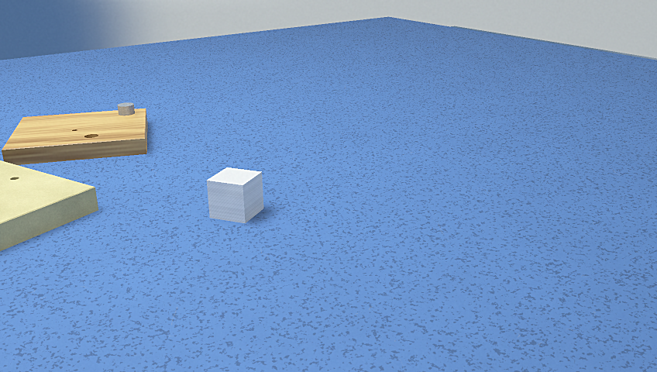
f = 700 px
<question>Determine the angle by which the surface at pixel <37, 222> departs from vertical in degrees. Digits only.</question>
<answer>0</answer>
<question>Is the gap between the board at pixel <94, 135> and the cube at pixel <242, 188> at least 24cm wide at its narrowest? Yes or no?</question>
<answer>No.</answer>
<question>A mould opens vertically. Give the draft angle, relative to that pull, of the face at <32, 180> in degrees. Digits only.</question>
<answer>90</answer>
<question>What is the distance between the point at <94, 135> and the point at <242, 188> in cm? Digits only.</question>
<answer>19</answer>
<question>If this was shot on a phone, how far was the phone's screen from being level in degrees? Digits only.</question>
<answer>69</answer>
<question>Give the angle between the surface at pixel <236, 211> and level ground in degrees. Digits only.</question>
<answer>90</answer>
